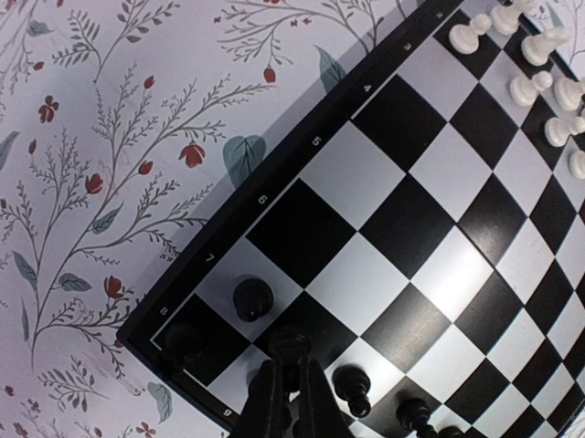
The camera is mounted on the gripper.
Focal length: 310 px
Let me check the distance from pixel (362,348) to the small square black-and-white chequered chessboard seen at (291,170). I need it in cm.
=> Estimated: 8.0 cm.
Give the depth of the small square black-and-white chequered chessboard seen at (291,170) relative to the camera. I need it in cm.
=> That's 12.2 cm.
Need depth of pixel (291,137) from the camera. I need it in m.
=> The depth is 0.123 m.
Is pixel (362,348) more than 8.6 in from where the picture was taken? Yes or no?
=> No.
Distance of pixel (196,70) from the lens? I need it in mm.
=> I'd estimate 137 mm.
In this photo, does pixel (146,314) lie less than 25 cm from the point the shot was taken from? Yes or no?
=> Yes.
